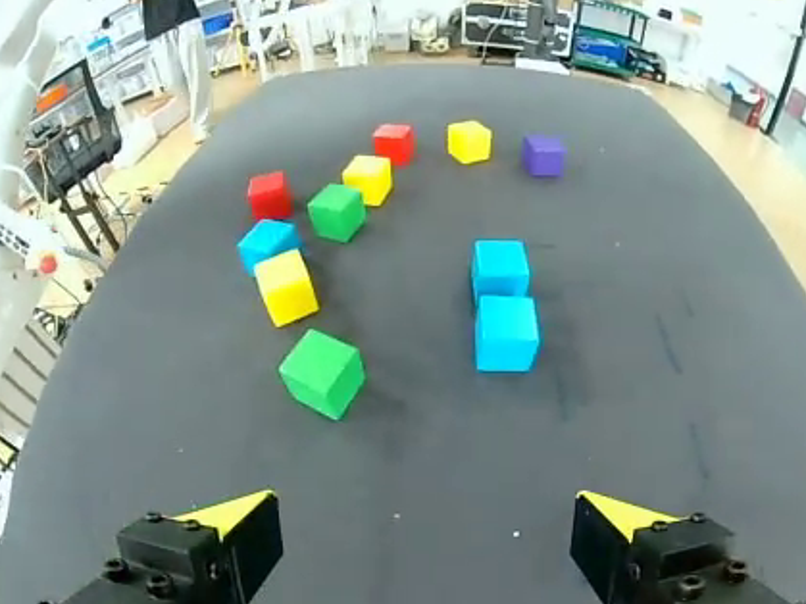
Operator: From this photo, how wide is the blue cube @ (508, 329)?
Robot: 3.3 cm
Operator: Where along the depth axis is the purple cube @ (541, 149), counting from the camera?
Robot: 32.1 cm
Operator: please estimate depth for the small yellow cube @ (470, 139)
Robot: 33.4 cm
